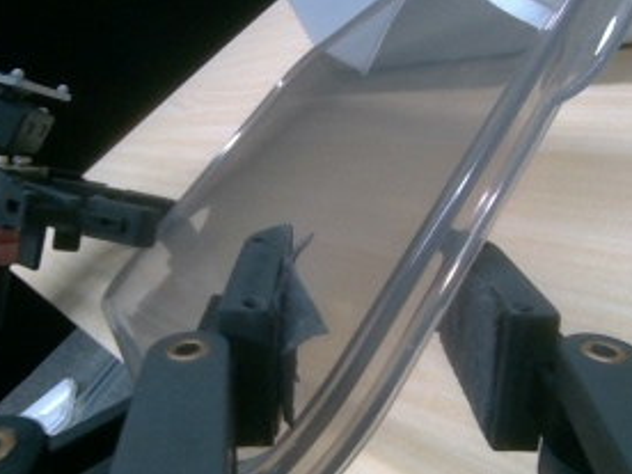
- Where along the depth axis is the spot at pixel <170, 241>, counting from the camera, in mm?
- around 311 mm
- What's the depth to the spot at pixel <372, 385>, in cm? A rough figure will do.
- around 8 cm
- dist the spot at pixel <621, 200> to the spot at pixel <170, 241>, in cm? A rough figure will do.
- around 24 cm
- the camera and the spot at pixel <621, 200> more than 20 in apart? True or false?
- false
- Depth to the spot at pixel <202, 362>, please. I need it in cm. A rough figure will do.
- around 7 cm
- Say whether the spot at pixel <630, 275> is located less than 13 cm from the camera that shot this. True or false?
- false
